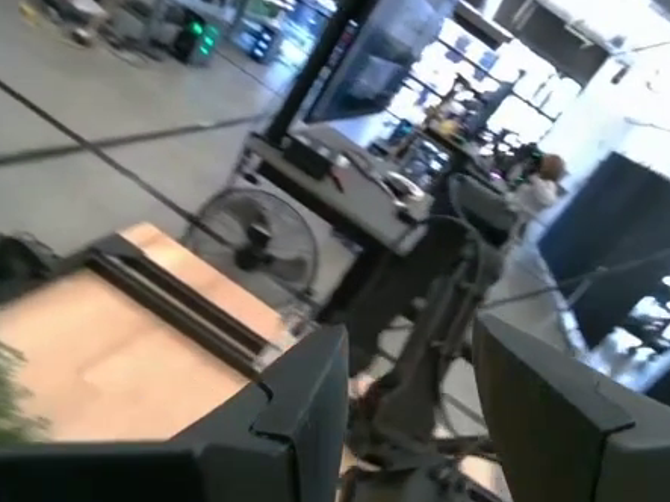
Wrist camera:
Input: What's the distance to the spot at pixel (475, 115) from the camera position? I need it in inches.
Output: 131.3 in from the camera.
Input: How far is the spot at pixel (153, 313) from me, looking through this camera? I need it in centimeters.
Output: It's roughly 70.3 cm from the lens.
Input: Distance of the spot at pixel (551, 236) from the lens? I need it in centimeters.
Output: Maybe 455.8 cm.
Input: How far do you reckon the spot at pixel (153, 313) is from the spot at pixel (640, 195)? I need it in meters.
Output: Looks like 4.394 m.
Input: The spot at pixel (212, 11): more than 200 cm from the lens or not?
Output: yes
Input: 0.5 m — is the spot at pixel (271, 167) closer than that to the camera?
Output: no
